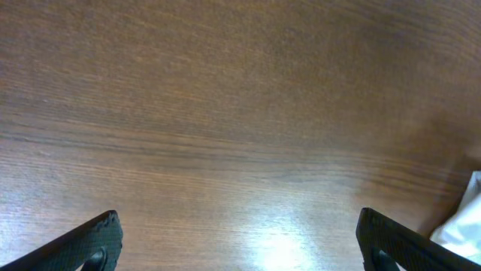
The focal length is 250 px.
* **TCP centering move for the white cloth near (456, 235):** 30.5 centimetres to the right; 20.5 centimetres down.
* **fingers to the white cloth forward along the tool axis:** 17.5 centimetres.
